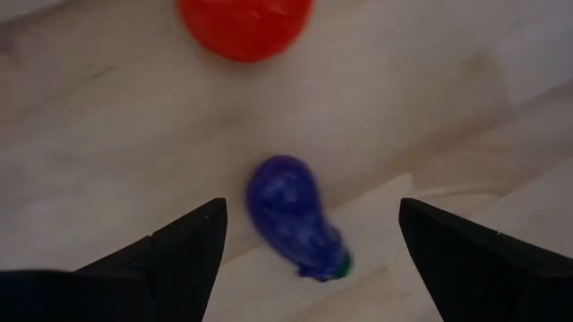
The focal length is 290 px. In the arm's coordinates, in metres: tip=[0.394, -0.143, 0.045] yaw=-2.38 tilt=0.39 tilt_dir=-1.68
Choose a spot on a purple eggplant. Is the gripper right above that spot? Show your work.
Purple eggplant: at (295, 216)
Going straight down, the gripper lands at: (299, 203)
Gap right in the image ≈ -0.001 m
Gap up in the image ≈ -0.006 m
Image right, in the arm's axes = (cos(yaw), sin(yaw)) = (cos(-2.38), sin(-2.38)) = (-0.724, -0.690)
Image up, in the arm's axes = (-sin(yaw), cos(yaw)) = (0.690, -0.724)
Move = gap right × image right + gap up × image up = -0.001 × (-0.724, -0.690) + (-0.006) × (0.690, -0.724) = (-0.003, 0.005) m
New position = tip + move = (0.394, -0.143) + (-0.003, 0.005) = (0.391, -0.138) m
Distance to move = √((-0.003)² + 0.005²) = 0.006 m
Lined up (within 0.02 m)? 0.006 < 0.02, so yes
